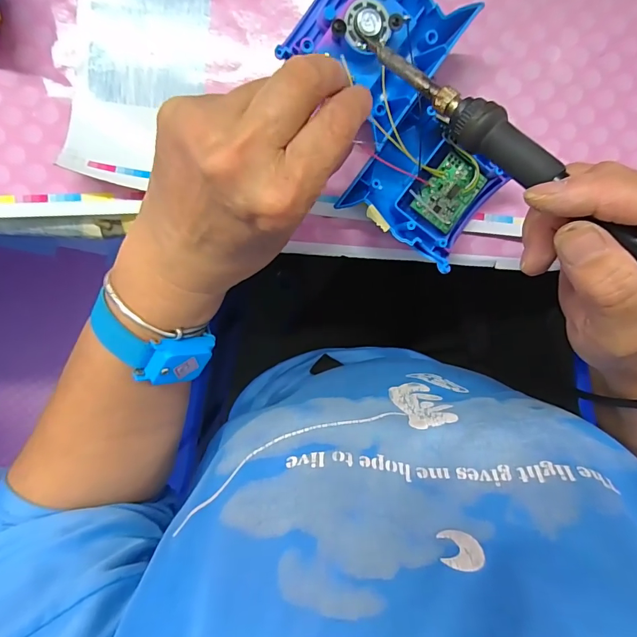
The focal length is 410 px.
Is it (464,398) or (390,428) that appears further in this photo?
(464,398)

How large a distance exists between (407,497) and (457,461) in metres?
0.04

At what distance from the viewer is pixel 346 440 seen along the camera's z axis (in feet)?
0.77

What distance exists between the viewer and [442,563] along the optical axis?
18.5cm

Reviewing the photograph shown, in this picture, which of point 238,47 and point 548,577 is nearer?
point 548,577

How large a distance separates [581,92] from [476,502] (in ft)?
0.87

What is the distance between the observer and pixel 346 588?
17.5cm

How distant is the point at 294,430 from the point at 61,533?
13.4 centimetres

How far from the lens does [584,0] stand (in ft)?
0.79

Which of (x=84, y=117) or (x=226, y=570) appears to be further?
(x=84, y=117)

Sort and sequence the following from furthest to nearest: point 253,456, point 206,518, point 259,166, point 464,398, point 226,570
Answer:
point 464,398 > point 253,456 > point 206,518 > point 226,570 > point 259,166

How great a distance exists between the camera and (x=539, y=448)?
233 millimetres

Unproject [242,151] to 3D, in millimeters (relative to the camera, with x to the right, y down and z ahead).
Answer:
(-29, -65, 157)

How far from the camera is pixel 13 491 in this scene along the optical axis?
264 mm

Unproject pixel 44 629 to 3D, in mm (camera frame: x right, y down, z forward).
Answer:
(-110, 125, 184)

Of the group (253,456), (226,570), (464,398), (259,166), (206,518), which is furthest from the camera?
(464,398)

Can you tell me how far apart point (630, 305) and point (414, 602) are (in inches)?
5.75

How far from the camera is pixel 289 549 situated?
0.19 meters

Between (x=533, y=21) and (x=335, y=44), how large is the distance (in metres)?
0.14

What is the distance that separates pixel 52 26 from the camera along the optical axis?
0.25 metres

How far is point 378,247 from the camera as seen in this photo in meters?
0.28

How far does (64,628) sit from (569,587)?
0.684 ft

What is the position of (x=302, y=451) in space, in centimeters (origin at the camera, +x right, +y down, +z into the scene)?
(-0.8, 7.3, 23.2)
